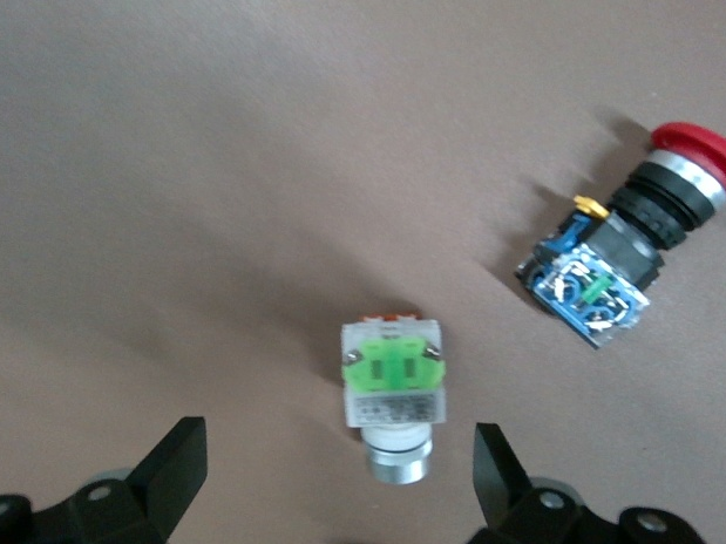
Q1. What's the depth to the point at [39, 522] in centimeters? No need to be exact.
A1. 10cm

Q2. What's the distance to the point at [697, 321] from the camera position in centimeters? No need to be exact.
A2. 18cm

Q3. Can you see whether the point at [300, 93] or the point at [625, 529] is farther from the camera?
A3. The point at [300, 93]

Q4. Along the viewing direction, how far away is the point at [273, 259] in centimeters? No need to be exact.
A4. 18cm

